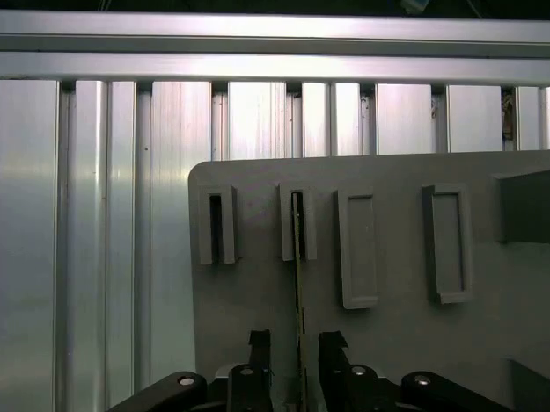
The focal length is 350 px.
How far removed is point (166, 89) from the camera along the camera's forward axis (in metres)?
0.186

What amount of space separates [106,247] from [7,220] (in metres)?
0.053

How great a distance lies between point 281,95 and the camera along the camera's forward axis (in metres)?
0.188

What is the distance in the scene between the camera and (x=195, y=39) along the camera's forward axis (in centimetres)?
18.7

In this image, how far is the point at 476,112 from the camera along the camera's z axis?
0.628ft

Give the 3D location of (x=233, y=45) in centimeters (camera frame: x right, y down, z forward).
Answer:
(-2.2, -8.7, 18.9)

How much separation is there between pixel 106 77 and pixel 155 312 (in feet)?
0.415

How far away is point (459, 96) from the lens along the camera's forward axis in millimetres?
192

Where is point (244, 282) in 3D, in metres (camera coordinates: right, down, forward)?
(-0.015, 0.038, 0.174)

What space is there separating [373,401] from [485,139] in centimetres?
16.2

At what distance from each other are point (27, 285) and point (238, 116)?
0.140 m

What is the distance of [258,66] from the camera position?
0.188 m

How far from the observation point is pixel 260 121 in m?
0.187

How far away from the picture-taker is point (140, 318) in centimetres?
18.0
